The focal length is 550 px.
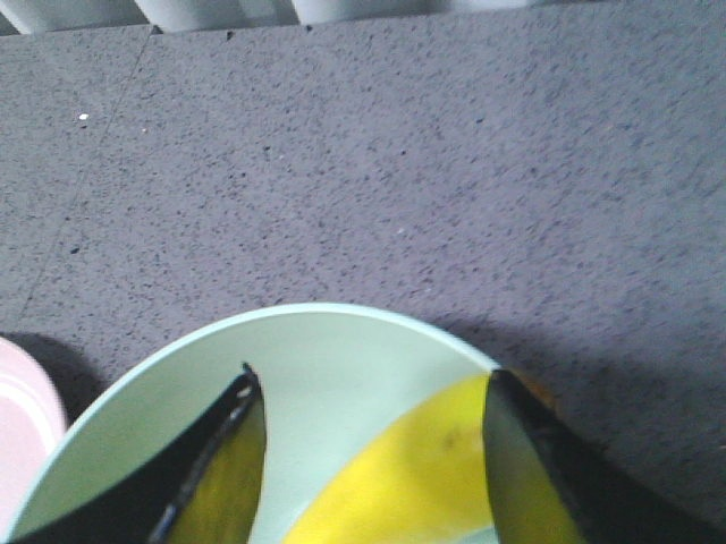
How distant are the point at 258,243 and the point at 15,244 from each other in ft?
0.567

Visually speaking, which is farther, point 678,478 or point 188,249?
point 188,249

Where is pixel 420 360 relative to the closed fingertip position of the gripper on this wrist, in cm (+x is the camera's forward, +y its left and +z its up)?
(7.6, -1.8, -0.3)

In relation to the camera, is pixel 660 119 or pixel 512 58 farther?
pixel 512 58

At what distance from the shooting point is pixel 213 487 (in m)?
0.084

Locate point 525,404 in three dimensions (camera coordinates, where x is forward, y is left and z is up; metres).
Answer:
(0.097, -0.027, -0.025)

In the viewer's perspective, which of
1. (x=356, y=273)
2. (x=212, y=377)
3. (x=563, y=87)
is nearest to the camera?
(x=212, y=377)

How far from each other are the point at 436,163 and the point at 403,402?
0.155 meters

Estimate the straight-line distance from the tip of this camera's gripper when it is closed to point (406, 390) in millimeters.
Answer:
99

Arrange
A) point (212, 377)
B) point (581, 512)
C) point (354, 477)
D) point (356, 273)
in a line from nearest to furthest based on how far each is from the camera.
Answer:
point (581, 512)
point (354, 477)
point (212, 377)
point (356, 273)

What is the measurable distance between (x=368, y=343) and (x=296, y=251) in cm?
13.1

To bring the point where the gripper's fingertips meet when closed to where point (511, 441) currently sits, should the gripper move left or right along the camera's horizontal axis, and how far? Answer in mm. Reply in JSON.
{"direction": "right", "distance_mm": 23}

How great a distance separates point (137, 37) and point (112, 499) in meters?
0.452

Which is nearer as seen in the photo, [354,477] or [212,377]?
[354,477]

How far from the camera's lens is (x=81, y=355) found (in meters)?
0.315

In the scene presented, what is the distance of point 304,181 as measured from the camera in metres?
0.338

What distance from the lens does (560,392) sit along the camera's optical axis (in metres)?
0.251

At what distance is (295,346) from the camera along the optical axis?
206mm

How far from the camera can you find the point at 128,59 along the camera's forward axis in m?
0.434

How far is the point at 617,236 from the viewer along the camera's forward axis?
0.279m

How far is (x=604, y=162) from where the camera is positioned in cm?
30.0

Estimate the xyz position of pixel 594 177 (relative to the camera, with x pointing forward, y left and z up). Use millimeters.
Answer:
(297, -121, 44)

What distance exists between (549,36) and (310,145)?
164mm

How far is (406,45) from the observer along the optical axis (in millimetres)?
373

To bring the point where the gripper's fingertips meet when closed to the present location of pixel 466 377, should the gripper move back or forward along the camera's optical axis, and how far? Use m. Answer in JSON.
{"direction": "forward", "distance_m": 0.064}

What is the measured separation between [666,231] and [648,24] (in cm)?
14.3

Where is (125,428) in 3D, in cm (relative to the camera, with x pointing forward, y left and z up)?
(20.5, 8.8, -6.2)
